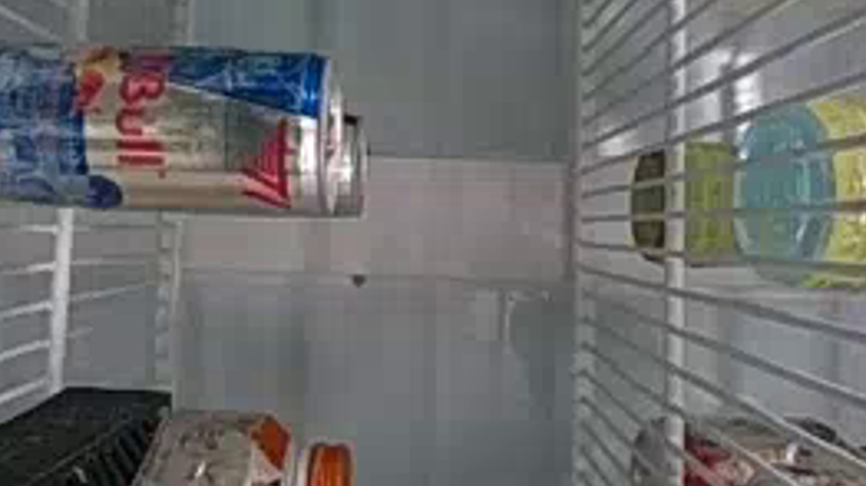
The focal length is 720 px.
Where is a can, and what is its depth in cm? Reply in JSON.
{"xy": [104, 127], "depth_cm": 20.5}
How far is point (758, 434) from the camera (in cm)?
34.6
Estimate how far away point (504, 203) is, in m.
0.498
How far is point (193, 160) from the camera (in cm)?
20.9
